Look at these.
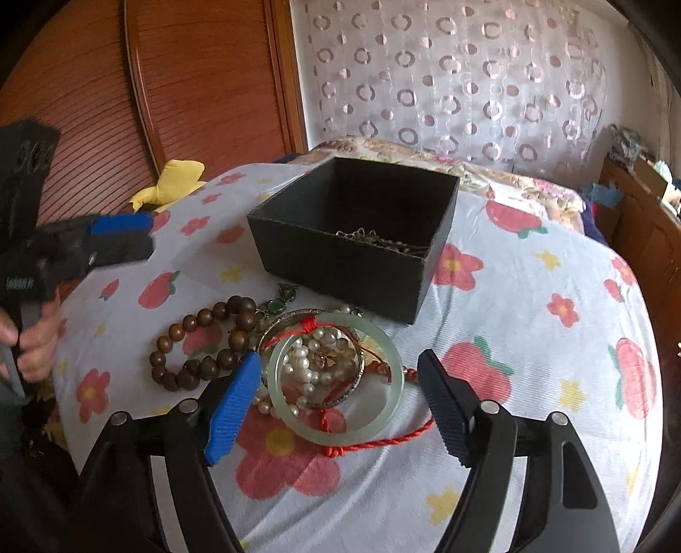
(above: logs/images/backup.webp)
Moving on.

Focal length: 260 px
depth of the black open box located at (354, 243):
140mm
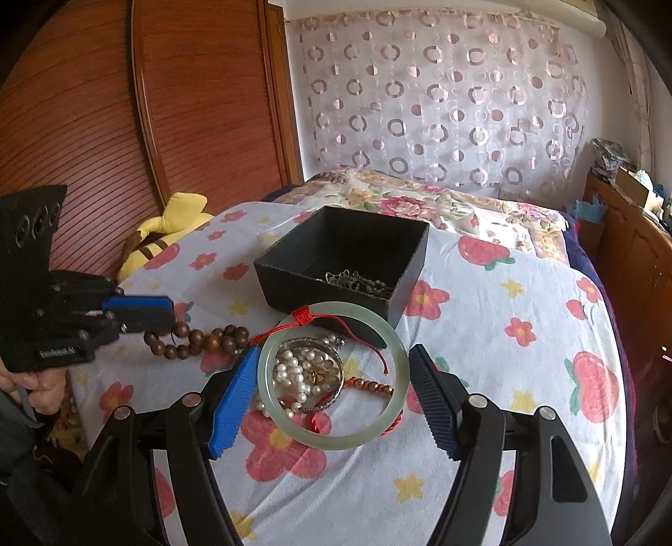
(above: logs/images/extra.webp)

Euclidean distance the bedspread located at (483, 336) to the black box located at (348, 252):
178mm
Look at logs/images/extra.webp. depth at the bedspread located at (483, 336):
200mm
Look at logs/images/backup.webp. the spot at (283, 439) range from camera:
120mm
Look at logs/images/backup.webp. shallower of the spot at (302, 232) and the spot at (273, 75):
the spot at (302, 232)
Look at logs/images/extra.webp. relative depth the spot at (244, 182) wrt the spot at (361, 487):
964mm
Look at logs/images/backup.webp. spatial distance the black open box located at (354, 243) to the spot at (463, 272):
107mm
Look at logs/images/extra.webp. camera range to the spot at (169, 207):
599mm
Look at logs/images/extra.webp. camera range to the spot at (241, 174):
1056mm
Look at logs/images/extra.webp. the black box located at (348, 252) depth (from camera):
306mm
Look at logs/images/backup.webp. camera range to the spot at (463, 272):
195mm
